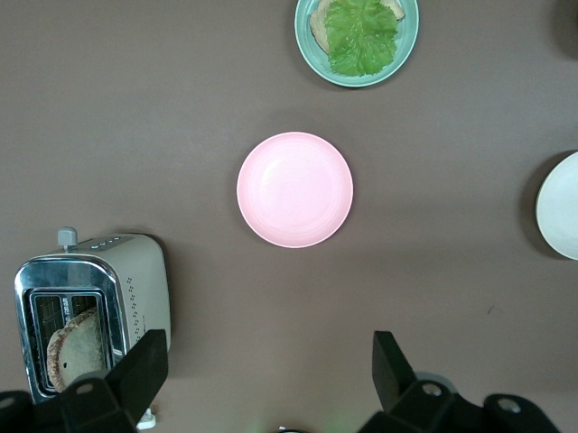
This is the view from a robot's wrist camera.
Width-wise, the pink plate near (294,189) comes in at 20.2 cm.
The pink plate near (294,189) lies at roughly 62.2 cm from the camera.
